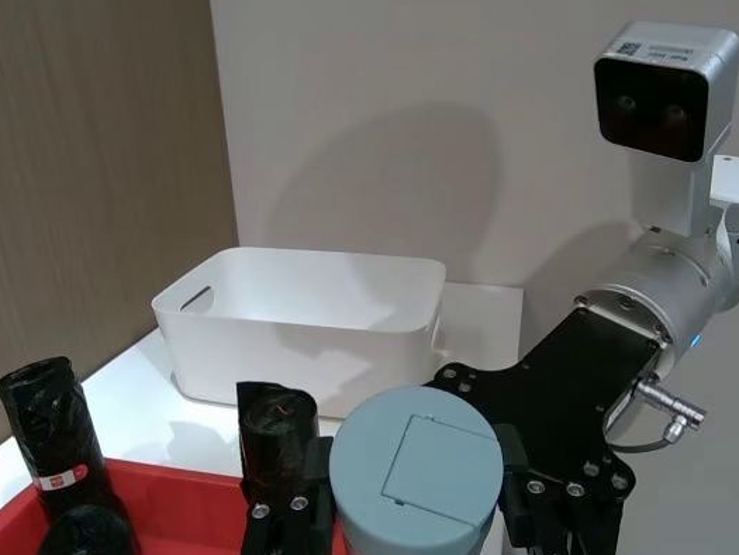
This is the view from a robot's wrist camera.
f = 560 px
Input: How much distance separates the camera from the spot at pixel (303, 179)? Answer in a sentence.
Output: From where the picture was taken, the spot at pixel (303, 179) is about 90.3 cm away.
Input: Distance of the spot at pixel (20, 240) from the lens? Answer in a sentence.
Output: Looking through the camera, the spot at pixel (20, 240) is about 57.1 cm away.
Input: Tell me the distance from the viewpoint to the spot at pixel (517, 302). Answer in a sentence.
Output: Relative to the camera, the spot at pixel (517, 302) sits at a depth of 83.1 cm.
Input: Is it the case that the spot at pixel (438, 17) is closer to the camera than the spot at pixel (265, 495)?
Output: nope
